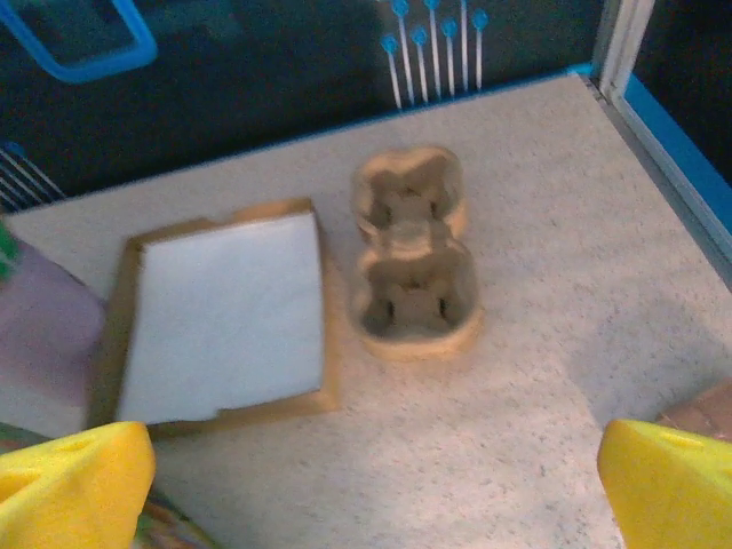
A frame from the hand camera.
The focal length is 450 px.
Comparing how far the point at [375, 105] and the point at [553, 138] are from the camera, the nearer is the point at [553, 138].
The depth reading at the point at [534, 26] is 545 mm.
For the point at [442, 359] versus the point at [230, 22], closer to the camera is the point at [442, 359].
